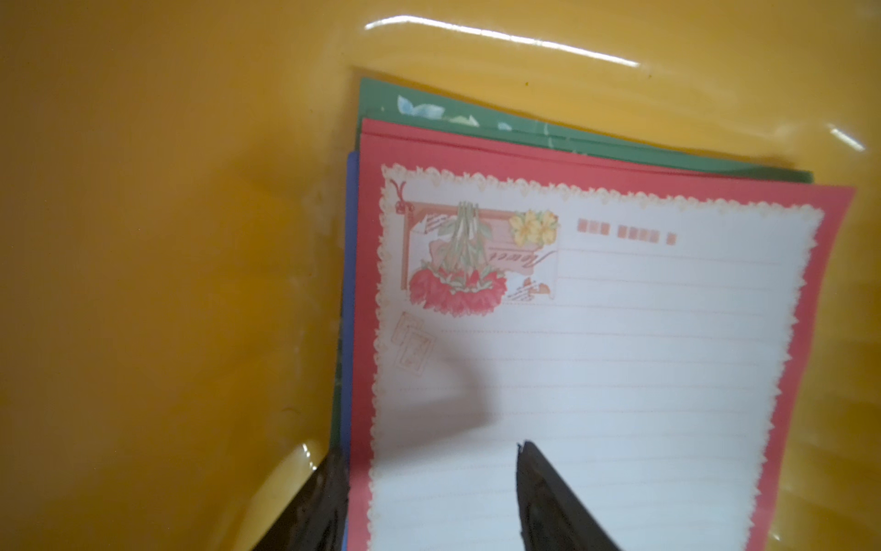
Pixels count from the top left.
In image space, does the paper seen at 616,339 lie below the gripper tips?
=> No.
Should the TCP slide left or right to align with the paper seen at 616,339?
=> The paper seen at 616,339? right.
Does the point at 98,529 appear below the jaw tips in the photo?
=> Yes.
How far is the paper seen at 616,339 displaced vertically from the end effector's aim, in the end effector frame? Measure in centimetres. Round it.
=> 2 centimetres up in the wrist view.
